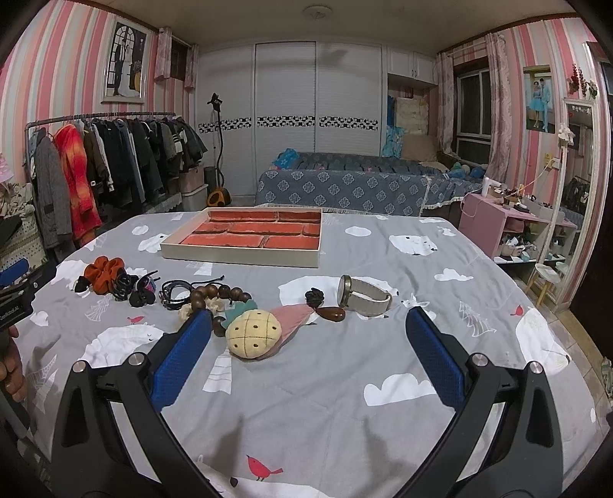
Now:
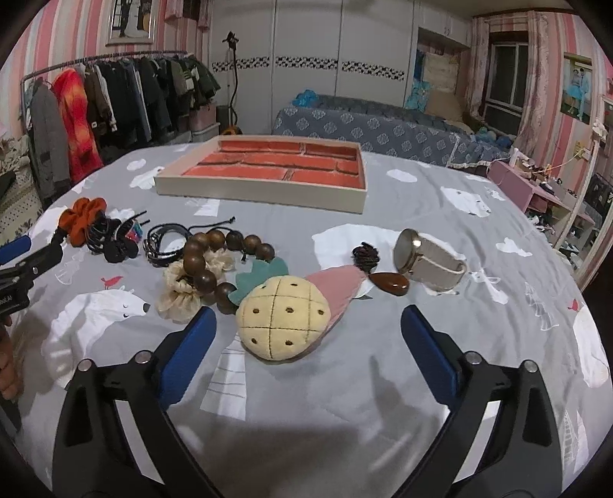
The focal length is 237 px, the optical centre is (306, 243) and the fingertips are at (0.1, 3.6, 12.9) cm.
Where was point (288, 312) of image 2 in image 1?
[254, 327]
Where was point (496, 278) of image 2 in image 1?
[427, 302]
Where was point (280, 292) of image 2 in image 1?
[250, 317]
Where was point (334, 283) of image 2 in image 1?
[289, 314]
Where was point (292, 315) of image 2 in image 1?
[257, 329]
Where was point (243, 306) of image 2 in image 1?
[229, 327]
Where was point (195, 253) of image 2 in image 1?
[199, 299]
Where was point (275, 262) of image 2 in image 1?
[249, 302]
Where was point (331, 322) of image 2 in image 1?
[284, 337]
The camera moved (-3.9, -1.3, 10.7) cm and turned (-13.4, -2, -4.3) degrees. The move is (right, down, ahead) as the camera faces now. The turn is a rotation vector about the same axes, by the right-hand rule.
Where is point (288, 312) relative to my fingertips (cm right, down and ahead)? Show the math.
Match in image 1: (254, 327)
Lens distortion: too large to triangulate
Estimated depth ≈ 13.7 cm
Right of the camera = (x - centre x) × depth / focal length = (288 - 306) × 13.7 / 237 = -1.0 cm
Down from the camera = (y - centre y) × depth / focal length = (312 - 243) × 13.7 / 237 = 4.0 cm
From the fingertips = (right, down, depth) - fingertips = (-1.0, 4.0, 13.7) - (0.1, 3.6, 12.9) = (-1.1, 0.4, 0.8) cm
Would closing now pinch that exact spot? maybe
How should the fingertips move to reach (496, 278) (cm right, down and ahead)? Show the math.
Match in image 1: (427, 302)
Lens distortion: too large to triangulate
Estimated depth ≈ 20.8 cm
Right of the camera ≈ 22.2 cm
Down from the camera ≈ 4.1 cm
From the fingertips = (right, down, depth) - fingertips = (22.2, 4.1, 20.8) - (0.1, 3.6, 12.9) = (22.1, 0.5, 7.9) cm
Would closing now pinch that exact spot? no
